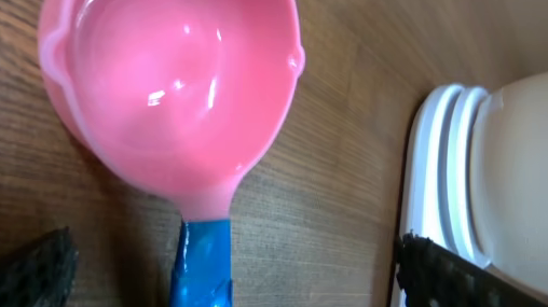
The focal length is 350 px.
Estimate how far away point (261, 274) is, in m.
0.154
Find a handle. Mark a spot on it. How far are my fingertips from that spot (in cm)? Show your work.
Where the fingertips would meet: at (240, 251), depth ≈ 9.5 cm
Handle: at (201, 277), depth ≈ 9.4 cm
Forward = object depth - fingertip depth = 9.4 - 9.5 = -0.1 cm
Right of the fingertips ≈ -1.0 cm
Down from the fingertips ≈ 0.6 cm
Total distance = √(forward² + right² + down²) = √((-0.1)² + (-1.0)² + 0.6²) = 1.2 cm
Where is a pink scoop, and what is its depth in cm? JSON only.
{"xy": [172, 53], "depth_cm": 11.6}
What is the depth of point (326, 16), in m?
0.196
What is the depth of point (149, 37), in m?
0.112
